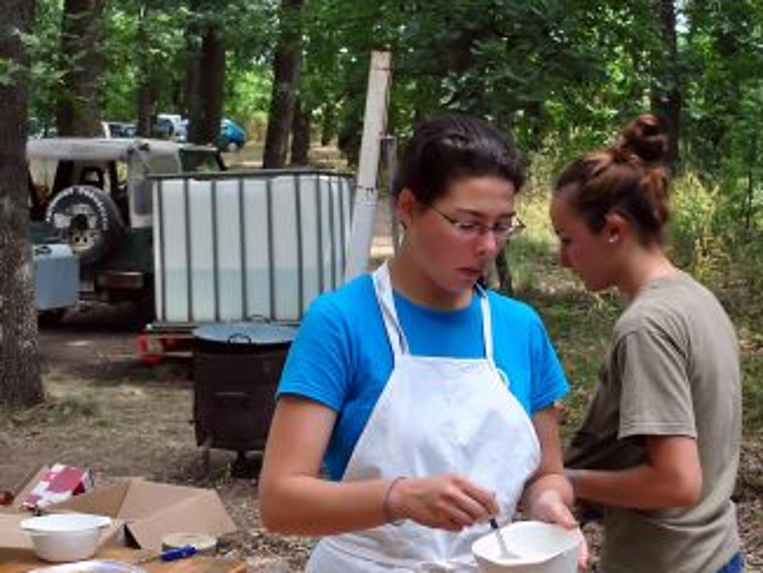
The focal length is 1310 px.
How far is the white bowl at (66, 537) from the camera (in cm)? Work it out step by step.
Edge pixels: (22, 527), (112, 525)
True size ≈ 21.8 cm
Apparent size = sqrt((112 - 22)^2 + (527 - 525)^2) = 90 px
Depth = focal length * true size / apparent size = 1310 * 21.8 / 90 = 317.3 cm
